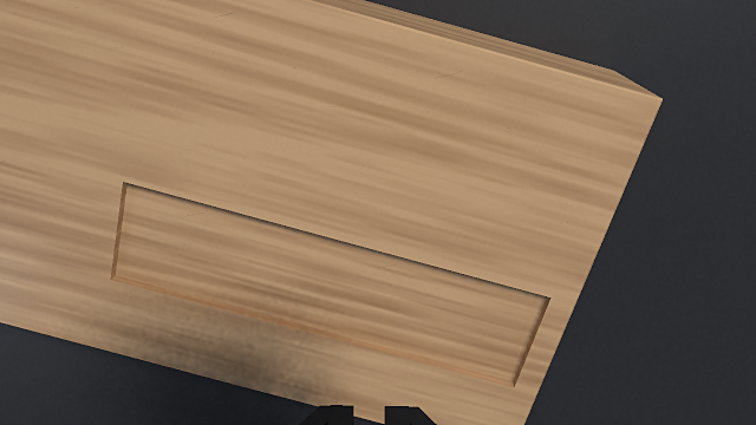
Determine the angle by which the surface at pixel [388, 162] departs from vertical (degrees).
90°

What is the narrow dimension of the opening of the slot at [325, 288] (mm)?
29 millimetres

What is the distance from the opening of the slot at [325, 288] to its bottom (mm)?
3 millimetres

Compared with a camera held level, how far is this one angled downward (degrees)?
69°

